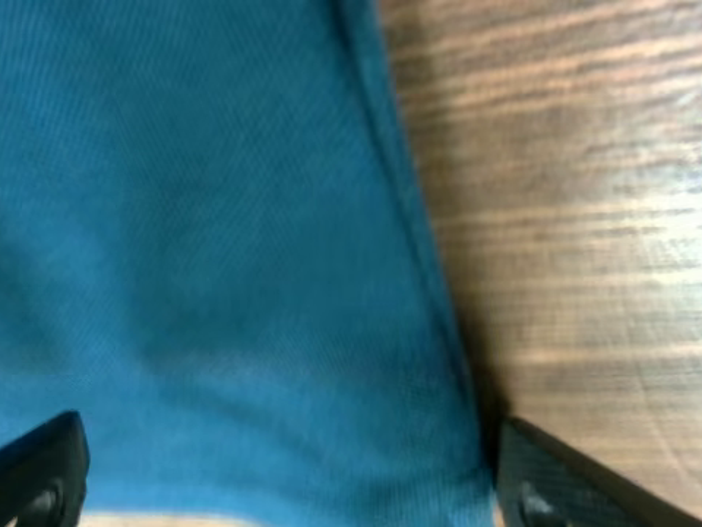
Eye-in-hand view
The dark garment at (135, 242) sits on which side of the fingers, left or right?
left
